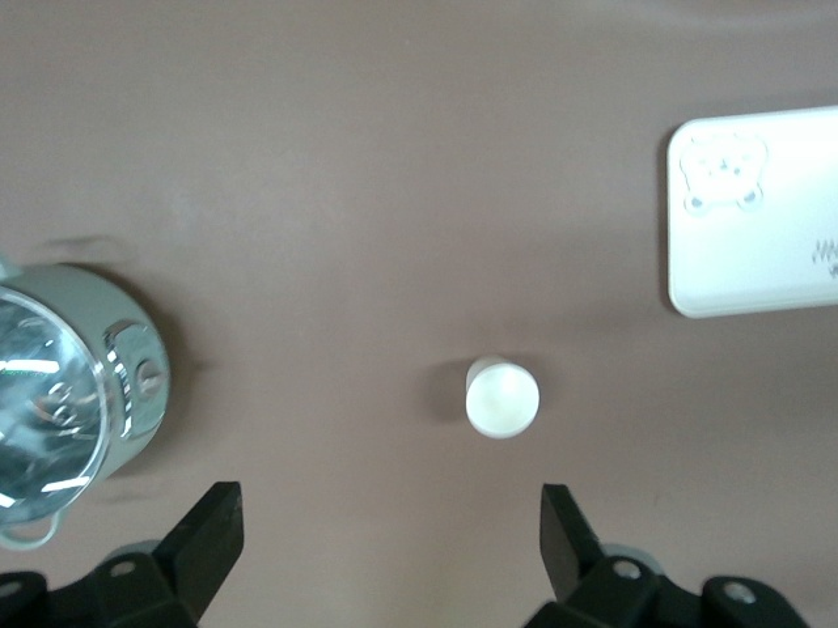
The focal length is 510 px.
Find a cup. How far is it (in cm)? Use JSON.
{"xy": [502, 391], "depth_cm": 55.0}
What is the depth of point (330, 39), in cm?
54.5
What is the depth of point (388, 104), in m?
0.558
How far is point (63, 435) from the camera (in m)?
0.543
